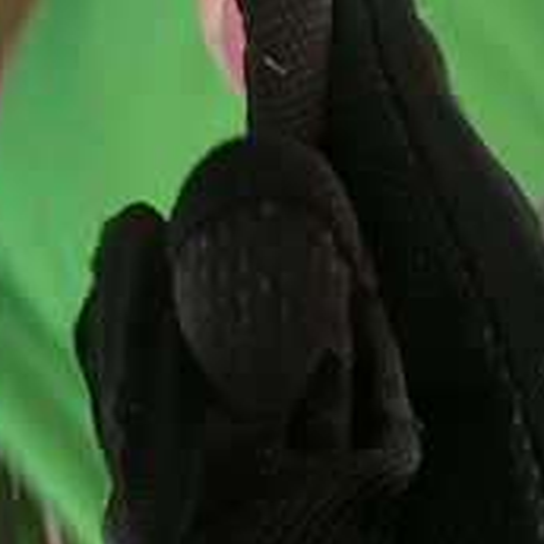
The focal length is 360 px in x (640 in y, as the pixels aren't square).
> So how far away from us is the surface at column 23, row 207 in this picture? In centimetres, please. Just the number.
109.2
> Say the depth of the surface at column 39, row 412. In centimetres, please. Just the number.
117.8
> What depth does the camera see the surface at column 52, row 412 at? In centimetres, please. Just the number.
118.8
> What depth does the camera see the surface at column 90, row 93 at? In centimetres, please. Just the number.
103.6
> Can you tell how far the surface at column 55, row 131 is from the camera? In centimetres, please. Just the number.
105.2
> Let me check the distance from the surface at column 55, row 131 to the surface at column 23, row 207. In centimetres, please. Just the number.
18.2
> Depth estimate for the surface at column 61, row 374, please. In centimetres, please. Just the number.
119.1
